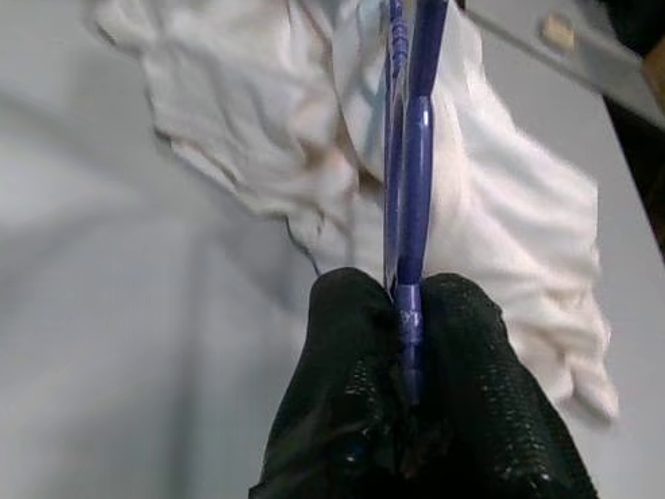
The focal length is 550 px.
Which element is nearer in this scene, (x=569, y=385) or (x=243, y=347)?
(x=243, y=347)

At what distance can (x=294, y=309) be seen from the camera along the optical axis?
0.859ft

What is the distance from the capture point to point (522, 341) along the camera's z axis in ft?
0.877

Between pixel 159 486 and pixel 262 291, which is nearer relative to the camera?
pixel 159 486

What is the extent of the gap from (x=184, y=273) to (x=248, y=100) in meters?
0.093

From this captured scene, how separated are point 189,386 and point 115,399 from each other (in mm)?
27

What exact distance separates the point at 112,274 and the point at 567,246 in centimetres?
20.2

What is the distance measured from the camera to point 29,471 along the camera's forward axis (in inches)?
6.99

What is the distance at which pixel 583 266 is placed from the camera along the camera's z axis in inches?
10.15

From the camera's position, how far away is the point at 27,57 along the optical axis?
29.9 centimetres

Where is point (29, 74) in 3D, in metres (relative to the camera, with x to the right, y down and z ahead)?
(-0.158, -0.091, 0.291)

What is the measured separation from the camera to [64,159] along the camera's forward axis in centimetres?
26.3

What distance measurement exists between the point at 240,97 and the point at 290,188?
0.170 ft

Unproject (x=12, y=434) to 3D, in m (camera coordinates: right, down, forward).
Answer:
(-0.103, 0.060, 0.182)

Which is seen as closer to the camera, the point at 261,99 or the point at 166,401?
the point at 166,401

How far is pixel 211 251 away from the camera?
264 mm

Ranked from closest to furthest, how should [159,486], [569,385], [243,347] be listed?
[159,486] → [243,347] → [569,385]

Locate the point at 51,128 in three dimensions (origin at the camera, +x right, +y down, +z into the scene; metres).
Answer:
(-0.137, -0.059, 0.273)

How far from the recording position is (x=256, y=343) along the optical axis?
241 mm

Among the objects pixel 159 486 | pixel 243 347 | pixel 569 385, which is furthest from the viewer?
pixel 569 385

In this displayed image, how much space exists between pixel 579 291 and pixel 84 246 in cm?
23.0

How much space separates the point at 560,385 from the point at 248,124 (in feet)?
0.684

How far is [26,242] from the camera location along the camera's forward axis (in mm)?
228
